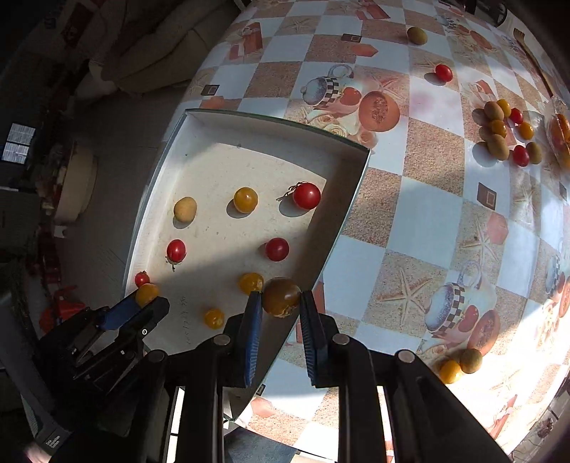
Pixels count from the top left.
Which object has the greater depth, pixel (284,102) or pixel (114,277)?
pixel (114,277)
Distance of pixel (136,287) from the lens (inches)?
about 9.9 inches
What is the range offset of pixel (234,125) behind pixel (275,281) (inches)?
about 3.5 inches
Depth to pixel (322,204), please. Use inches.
about 7.3 inches
